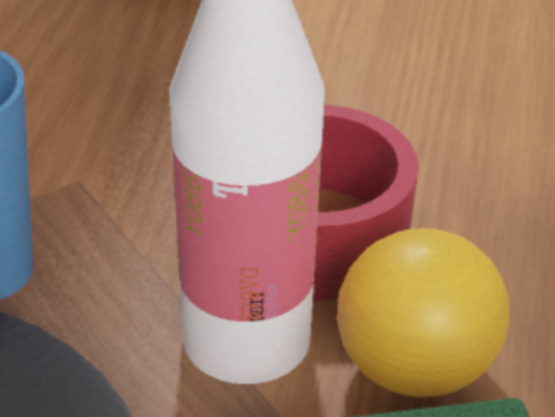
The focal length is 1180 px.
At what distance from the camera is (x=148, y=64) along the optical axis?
0.73 m

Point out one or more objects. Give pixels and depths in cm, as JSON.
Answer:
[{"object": "bottle", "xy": [246, 130], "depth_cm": 44.0}]

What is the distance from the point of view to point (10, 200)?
1.747 ft

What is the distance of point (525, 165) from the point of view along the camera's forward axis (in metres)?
0.65

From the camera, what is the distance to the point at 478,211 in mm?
624

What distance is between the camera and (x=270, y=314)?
0.50 m

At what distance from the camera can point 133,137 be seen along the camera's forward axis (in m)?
0.67

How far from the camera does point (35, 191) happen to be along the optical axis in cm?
63.2
